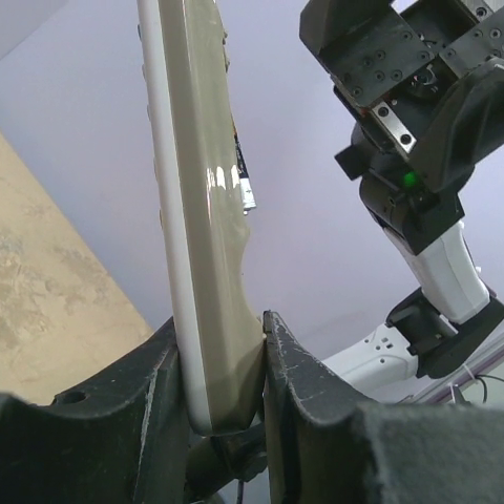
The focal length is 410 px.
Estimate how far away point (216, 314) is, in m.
0.10
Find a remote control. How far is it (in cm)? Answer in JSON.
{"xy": [198, 210], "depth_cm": 10.3}
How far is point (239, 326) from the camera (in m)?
0.11
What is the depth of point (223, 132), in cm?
11.1
